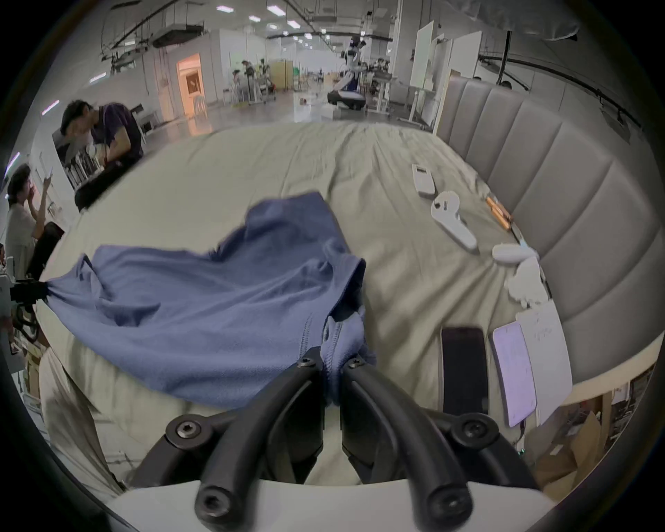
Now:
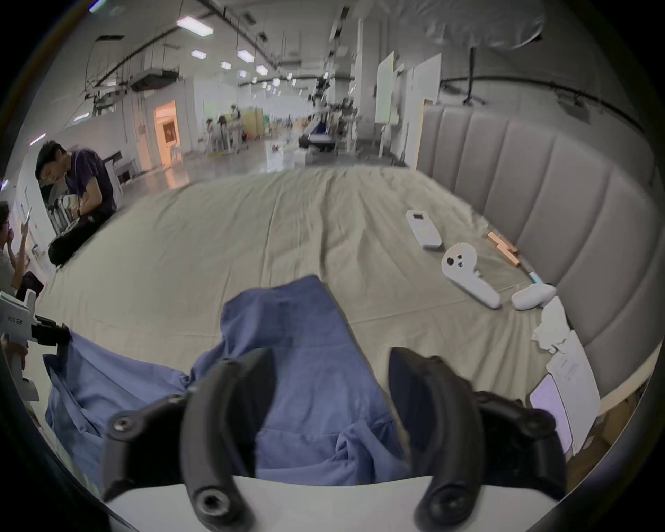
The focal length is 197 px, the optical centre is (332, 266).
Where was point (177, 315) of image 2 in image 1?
[208, 222]
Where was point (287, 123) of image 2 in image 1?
[318, 76]
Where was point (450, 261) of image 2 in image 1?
[437, 205]
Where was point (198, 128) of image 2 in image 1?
[224, 79]
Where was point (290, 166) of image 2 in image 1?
[317, 118]
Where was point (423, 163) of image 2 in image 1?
[443, 130]
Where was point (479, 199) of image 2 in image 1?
[486, 169]
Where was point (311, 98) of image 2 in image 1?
[344, 55]
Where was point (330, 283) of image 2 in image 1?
[332, 203]
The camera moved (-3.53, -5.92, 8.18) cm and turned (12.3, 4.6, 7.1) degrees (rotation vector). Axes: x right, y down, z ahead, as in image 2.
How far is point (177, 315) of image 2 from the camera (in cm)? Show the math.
Same point in image 1: (208, 222)
Lens distortion: too large to triangulate
Estimated depth ≈ 23.3 cm
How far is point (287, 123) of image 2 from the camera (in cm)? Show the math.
Same point in image 1: (318, 76)
Lens distortion: too large to triangulate
Estimated depth ≈ 503.3 cm
